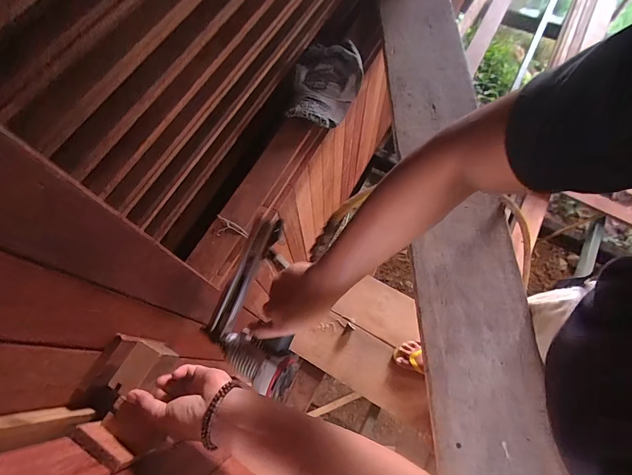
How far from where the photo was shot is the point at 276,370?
466 millimetres

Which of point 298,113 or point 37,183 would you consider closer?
point 37,183

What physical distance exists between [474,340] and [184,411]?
453 millimetres

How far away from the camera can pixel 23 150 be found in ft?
0.724

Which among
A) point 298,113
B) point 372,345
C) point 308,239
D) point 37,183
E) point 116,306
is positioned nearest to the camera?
point 37,183

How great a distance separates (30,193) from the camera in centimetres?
23.8

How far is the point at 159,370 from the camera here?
0.431 metres

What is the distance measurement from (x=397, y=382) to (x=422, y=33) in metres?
1.063

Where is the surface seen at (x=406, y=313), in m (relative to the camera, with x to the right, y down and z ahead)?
(0.327, 0.273, 1.202)

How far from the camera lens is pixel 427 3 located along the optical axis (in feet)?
2.647

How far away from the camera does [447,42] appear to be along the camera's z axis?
2.636 ft

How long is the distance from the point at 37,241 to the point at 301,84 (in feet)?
2.153

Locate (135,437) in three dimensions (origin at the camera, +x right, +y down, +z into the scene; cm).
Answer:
(-21.8, 24.1, 40.2)

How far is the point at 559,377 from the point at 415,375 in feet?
2.972

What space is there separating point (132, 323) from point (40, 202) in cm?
22.2

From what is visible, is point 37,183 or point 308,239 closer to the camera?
point 37,183

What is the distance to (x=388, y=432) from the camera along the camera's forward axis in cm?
180.2

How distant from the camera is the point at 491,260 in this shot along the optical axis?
23.86 inches

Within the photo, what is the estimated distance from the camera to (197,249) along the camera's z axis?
64.4 centimetres

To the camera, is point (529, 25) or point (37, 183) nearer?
point (37, 183)

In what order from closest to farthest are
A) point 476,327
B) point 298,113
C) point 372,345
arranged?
point 476,327
point 298,113
point 372,345

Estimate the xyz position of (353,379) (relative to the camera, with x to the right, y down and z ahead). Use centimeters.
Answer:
(13.3, 49.6, 116.5)
